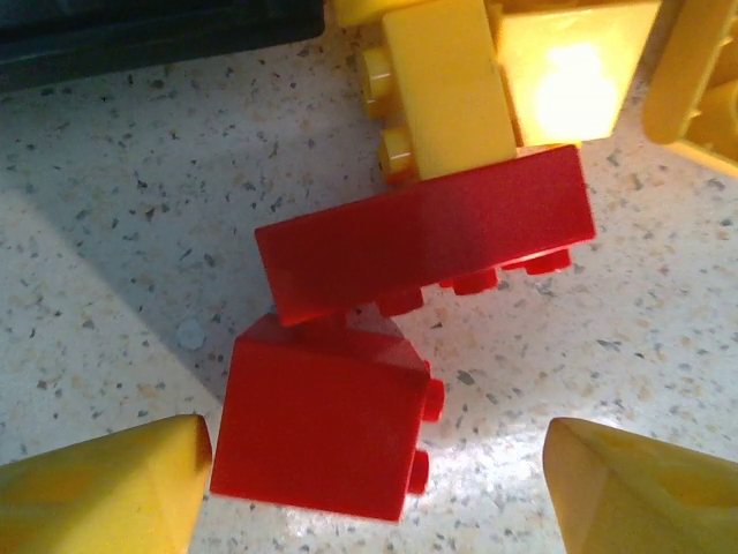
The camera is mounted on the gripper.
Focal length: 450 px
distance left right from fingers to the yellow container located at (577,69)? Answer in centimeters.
Right: 4.1cm

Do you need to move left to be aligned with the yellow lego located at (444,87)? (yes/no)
No

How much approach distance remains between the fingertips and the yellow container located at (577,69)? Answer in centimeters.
About 3.4cm

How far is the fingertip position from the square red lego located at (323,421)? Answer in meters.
About 0.014m

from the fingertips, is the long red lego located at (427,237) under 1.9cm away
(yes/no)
No

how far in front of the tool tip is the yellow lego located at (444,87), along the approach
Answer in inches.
About 0.9in

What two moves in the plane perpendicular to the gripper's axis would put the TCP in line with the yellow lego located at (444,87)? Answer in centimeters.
Right: 1.2cm, up: 6.6cm

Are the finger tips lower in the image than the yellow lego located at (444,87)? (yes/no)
Yes

